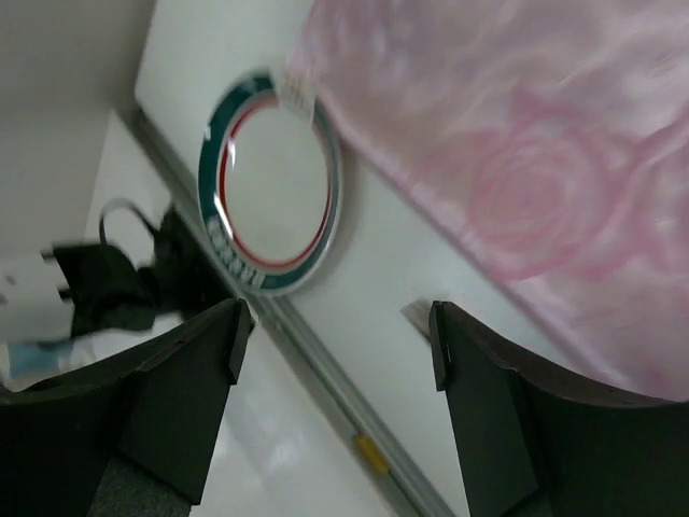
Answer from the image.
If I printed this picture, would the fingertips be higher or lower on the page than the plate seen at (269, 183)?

lower

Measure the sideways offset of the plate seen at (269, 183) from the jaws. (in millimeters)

77 millimeters left

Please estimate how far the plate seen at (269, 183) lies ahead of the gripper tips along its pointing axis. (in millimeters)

233 millimeters

